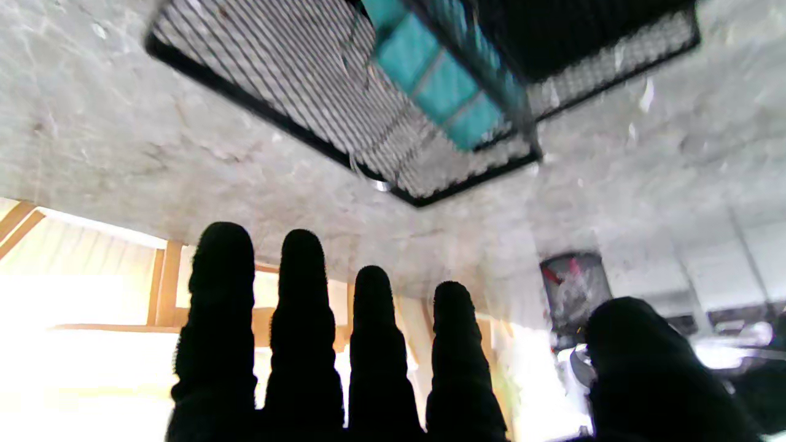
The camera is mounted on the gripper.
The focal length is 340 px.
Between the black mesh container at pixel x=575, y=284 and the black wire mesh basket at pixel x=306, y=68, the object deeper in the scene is the black mesh container.
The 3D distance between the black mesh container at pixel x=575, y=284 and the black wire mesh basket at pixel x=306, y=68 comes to 17.1 in.
